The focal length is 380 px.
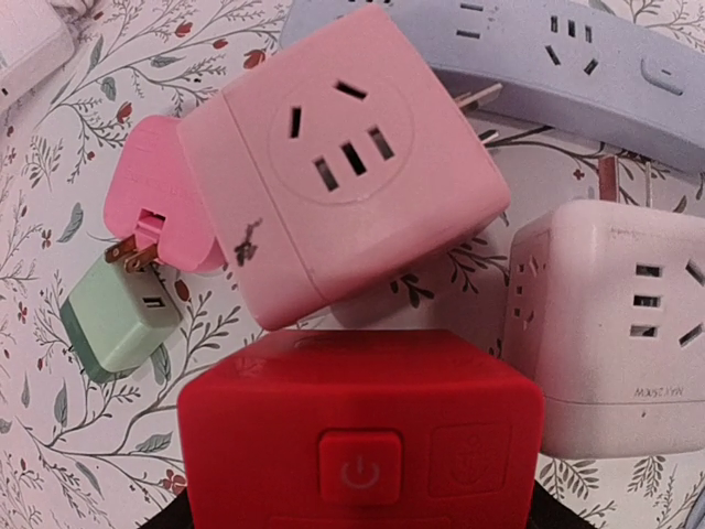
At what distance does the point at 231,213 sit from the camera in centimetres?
7.7

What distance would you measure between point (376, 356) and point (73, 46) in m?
0.278

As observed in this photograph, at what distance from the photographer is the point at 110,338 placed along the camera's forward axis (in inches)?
4.79

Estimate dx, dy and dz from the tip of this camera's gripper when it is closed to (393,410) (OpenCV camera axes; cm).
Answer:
(0.5, -3.1, -4.2)

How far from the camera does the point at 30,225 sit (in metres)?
0.173

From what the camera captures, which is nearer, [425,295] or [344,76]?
[344,76]

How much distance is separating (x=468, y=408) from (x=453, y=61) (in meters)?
0.099

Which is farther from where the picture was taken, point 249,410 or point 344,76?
point 344,76

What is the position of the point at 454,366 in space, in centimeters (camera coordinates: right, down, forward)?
(1.8, 1.9, 6.5)

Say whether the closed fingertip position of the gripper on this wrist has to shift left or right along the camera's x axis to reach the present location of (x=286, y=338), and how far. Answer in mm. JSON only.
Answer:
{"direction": "left", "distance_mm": 20}

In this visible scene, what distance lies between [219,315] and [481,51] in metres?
0.134

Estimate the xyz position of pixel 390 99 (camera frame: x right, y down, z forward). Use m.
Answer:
(0.007, -0.033, 0.072)

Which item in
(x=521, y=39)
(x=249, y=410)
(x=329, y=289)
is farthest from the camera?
(x=521, y=39)

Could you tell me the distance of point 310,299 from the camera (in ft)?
0.243

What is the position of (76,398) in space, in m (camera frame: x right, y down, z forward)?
(-0.152, 0.074, 0.158)

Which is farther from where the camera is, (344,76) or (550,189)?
(550,189)

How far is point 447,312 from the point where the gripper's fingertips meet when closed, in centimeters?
5.7

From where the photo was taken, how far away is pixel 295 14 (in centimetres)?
11.3

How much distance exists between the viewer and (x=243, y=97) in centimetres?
7.8

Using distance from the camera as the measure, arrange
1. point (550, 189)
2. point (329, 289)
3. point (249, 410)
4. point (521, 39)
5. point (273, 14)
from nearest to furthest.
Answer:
point (249, 410) < point (329, 289) < point (521, 39) < point (550, 189) < point (273, 14)

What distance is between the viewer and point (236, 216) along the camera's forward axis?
0.077 metres

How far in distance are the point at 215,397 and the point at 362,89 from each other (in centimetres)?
6.5

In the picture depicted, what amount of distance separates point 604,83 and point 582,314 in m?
0.080

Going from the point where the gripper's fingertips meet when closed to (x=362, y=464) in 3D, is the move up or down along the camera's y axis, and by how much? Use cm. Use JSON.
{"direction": "up", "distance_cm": 2.3}

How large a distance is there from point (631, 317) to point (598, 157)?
8.2cm

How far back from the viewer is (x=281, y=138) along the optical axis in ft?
0.249

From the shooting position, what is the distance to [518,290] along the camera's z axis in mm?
104
